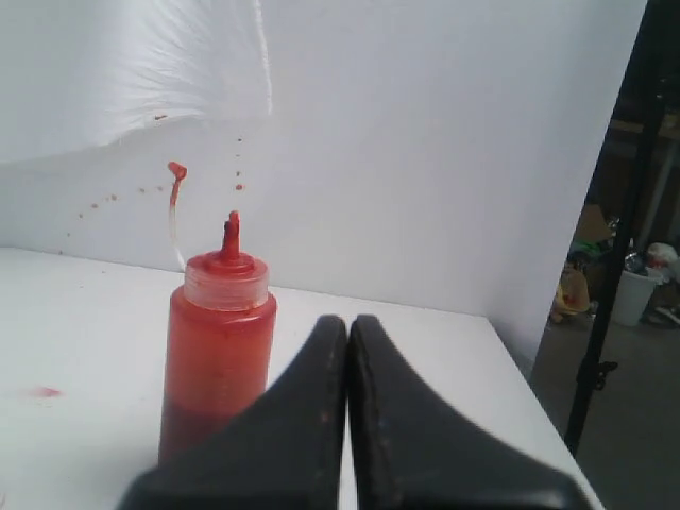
Query: Which sits closer to the camera, the surface at <678, 249> or the bottle at <216, 345>, in this frame?
A) the surface at <678, 249> B) the bottle at <216, 345>
Result: B
Query: Is the surface at <612, 149> or the surface at <262, 238> the nearer one?
A) the surface at <612, 149> B) the surface at <262, 238>
Result: B
Query: For the surface at <447, 284> and the surface at <649, 324>, which is farther from the camera?
A) the surface at <649, 324> B) the surface at <447, 284>
Result: A
Query: Tell me how far into the scene the surface at <581, 250> sits, measured from the camera.
A) 4.53 m B) 3.21 m C) 6.38 m
Result: B
